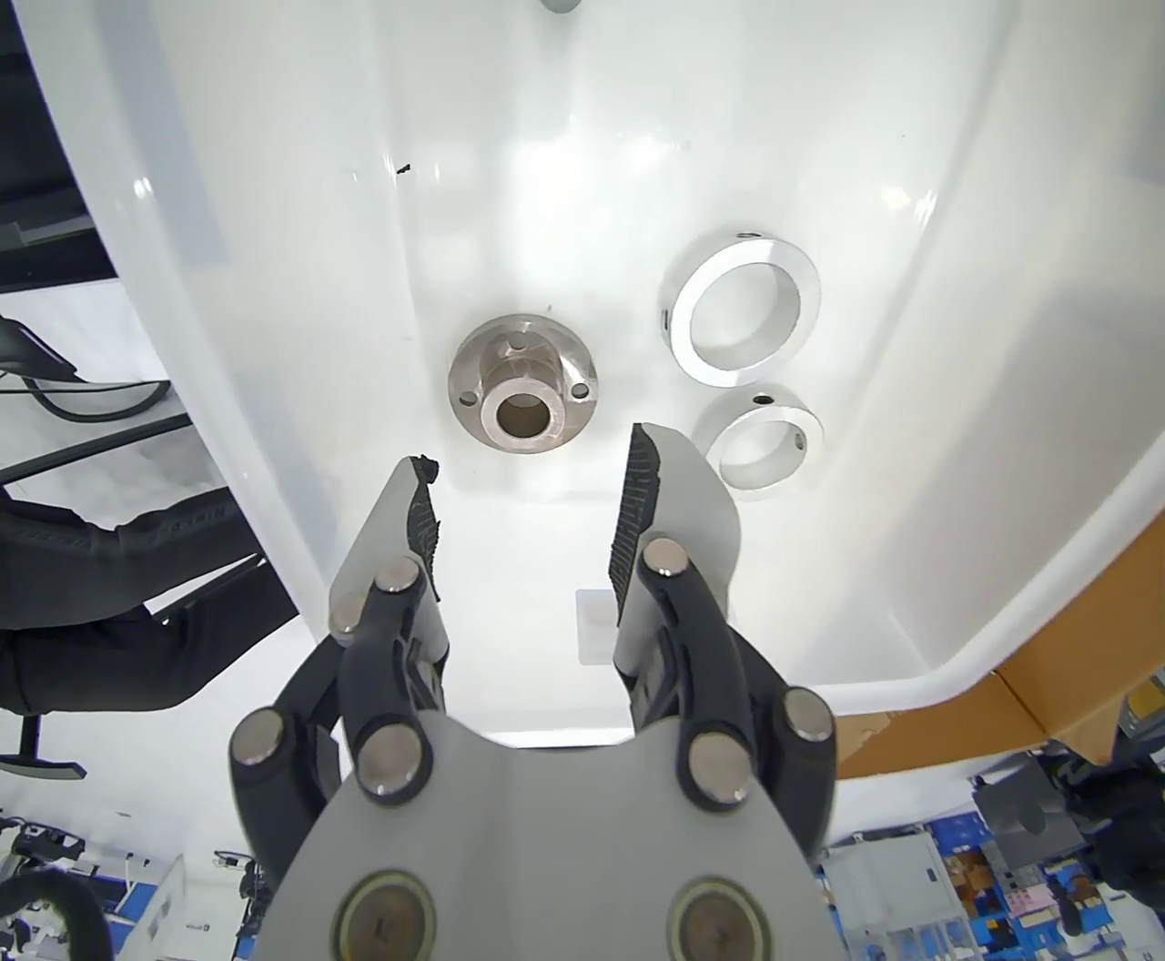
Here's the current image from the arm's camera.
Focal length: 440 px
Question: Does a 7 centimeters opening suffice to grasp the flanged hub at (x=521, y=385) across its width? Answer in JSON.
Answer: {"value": true}

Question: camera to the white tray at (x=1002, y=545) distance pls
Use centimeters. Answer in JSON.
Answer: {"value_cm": 17.2}

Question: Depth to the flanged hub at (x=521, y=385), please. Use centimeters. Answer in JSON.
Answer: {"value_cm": 14.9}

